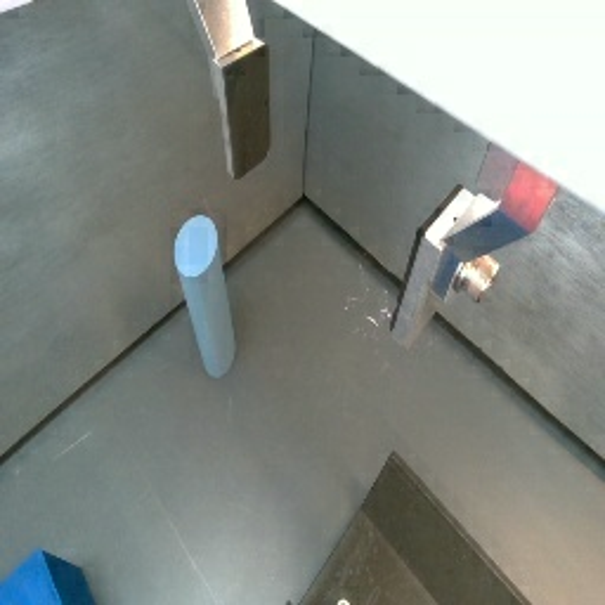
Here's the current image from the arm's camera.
So how far away from us is the surface at (277, 187) in this picture? Roughly is fine. Say it as you would aloud.
thirty-nine centimetres
From where this photo was taken, how far away is the surface at (17, 428)? Roughly is fine. Say it as you would aloud.
twenty-eight centimetres
How much is the distance from the surface at (176, 457) to the surface at (287, 561)? Roughly is fine. Say it as you would aloud.
ten centimetres
